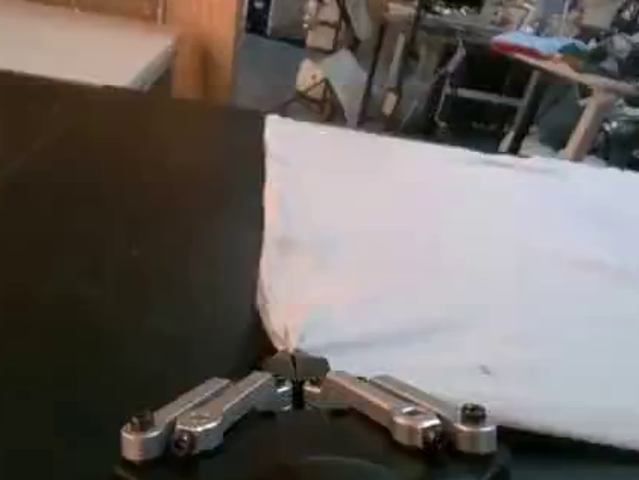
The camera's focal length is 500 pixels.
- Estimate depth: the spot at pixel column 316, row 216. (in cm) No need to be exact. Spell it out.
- Forty-two centimetres
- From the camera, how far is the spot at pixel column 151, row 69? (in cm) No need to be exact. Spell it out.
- Seventy-nine centimetres
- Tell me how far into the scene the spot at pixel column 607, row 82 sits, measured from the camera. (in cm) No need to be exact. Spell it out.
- One hundred sixty-eight centimetres
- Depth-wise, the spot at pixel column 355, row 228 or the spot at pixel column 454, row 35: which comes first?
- The spot at pixel column 355, row 228
